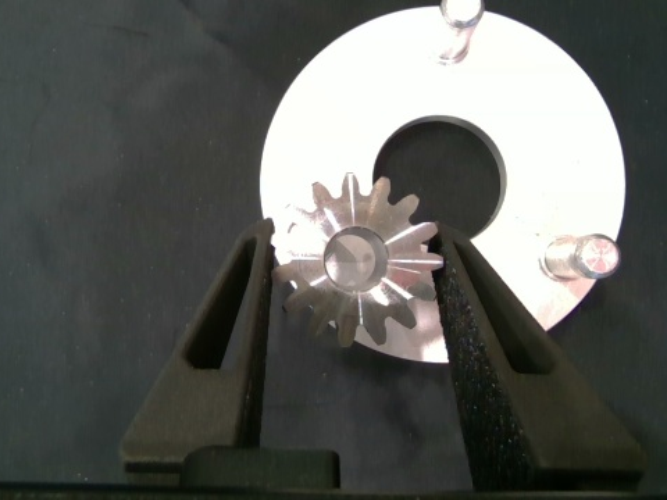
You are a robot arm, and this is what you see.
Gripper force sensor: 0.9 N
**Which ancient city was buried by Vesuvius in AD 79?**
Pompeii

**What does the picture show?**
A black two-fingered gripper holds a toothed metal part above a round silver plate with a central hole and upright pins, on a dark surface.

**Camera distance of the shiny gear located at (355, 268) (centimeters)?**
About 10.8cm

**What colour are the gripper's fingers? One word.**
Black

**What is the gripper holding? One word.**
Gear

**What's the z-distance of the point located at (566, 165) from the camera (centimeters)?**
About 17.9cm

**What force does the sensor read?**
The gripper force sensor reads 0.9 N.

